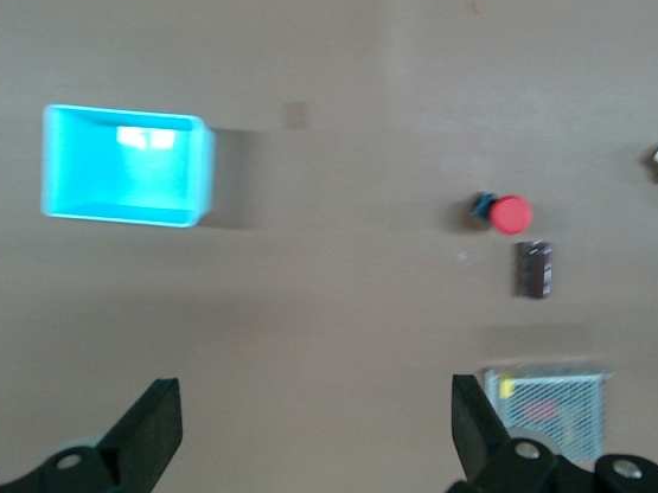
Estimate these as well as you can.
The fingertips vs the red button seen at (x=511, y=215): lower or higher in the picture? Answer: lower
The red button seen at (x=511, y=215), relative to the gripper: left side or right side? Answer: right
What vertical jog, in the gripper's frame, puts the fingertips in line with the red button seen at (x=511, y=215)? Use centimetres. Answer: up 3.7 cm
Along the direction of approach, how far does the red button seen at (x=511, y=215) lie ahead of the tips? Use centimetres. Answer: 27.9 cm
